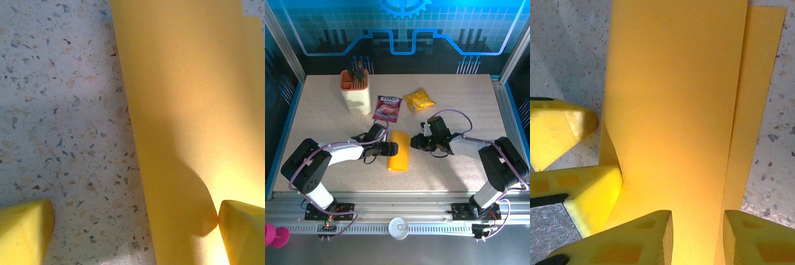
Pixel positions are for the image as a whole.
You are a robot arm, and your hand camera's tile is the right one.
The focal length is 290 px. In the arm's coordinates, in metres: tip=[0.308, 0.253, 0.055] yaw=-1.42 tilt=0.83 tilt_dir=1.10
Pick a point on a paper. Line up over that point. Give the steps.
Paper: pixel (678, 86)
Spot straight below the gripper: (765, 194)
Offset right in the picture ≈ -0.041 m
Offset up in the picture ≈ 0.050 m
Picture right, in the arm's axes = (cos(yaw), sin(yaw)) = (cos(-1.42), sin(-1.42)) = (0.150, -0.989)
Picture up, in the arm's axes = (-sin(yaw), cos(yaw)) = (0.989, 0.150)
Move = offset right × picture right + offset up × picture up = -0.041 × (0.150, -0.989) + 0.050 × (0.989, 0.150) = (0.043, 0.048) m
Target = tip + move = (0.308, 0.253) + (0.043, 0.048) = (0.351, 0.301) m
Length of the move = √(0.043² + 0.048²) = 0.064 m
Lined up before moving (within 0.02 m)? 0.064 ≥ 0.02, so no
